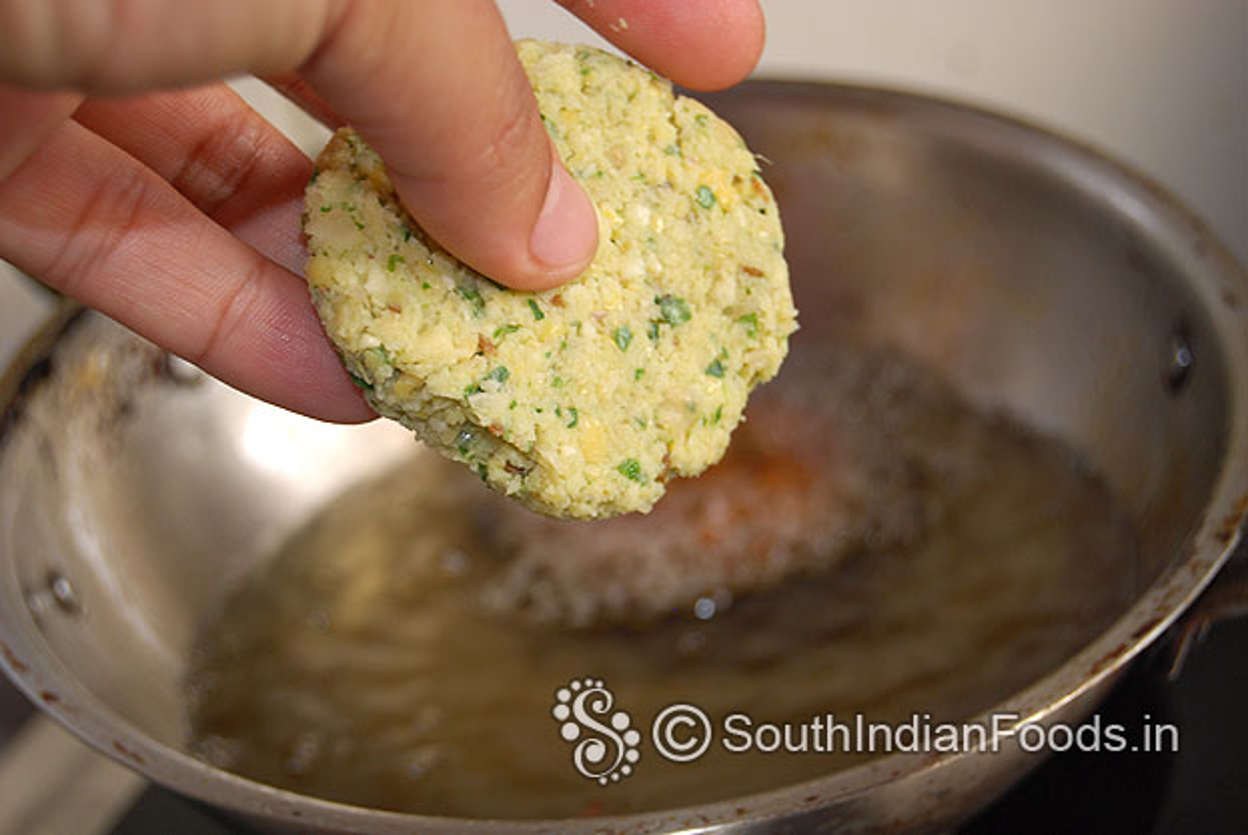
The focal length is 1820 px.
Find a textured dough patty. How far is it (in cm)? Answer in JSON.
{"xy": [589, 335], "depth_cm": 22.3}
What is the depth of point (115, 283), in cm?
23.7
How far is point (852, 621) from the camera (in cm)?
30.4
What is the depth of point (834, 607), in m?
0.309
